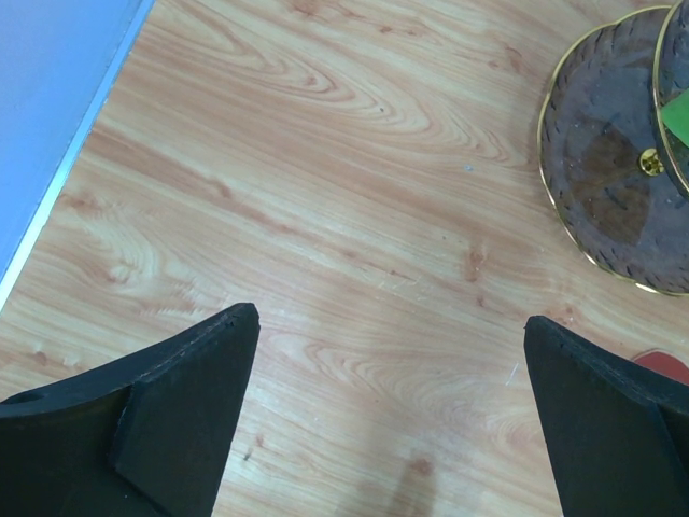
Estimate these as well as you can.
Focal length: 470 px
The table at [359, 162] lies at roughly 38.4 centimetres from the camera.
The 3D distance between the table at [359, 162] and the surface at [424, 225] comes to 7.5 centimetres.
Along the camera's viewing axis, the surface at [622, 55] is 35.1 centimetres out.
Checking the surface at [249, 334] against the surface at [683, 310], the farther from the camera turns out to be the surface at [683, 310].
The surface at [71, 227] lies at roughly 38.0 centimetres from the camera.
In this image, the depth of the surface at [427, 449] is roughly 36.9 centimetres.
From the look of it, the surface at [643, 158] is 37.5 centimetres from the camera.
